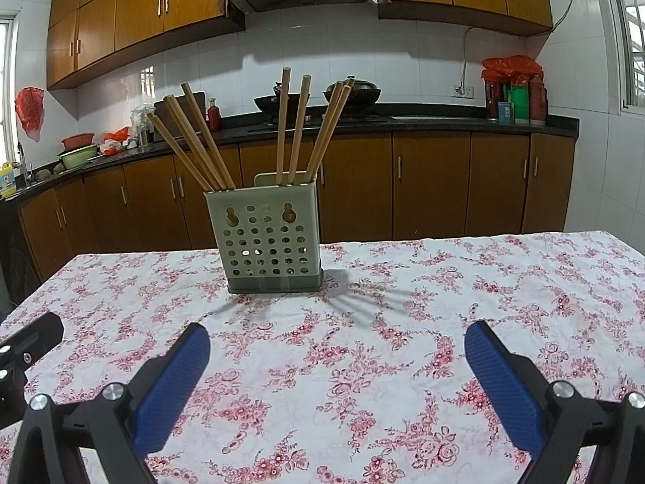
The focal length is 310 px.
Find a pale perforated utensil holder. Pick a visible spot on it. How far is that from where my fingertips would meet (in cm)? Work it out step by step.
Where the fingertips would meet: at (340, 326), depth ~ 12.9 cm
Pale perforated utensil holder: at (265, 226), depth ~ 36.4 cm
Forward = object depth - fingertip depth = 36.4 - 12.9 = 23.5 cm
Right of the fingertips ~ -8.8 cm
Down from the fingertips ~ -5.3 cm
Total distance = sqrt(forward**2 + right**2 + down**2) = sqrt(23.5**2 + (-8.8)**2 + (-5.3)**2) = 25.6 cm
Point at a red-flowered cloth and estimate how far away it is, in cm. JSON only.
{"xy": [335, 433], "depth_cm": 21.1}
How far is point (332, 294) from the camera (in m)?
0.40
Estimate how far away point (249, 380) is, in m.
0.26
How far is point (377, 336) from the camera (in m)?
0.32
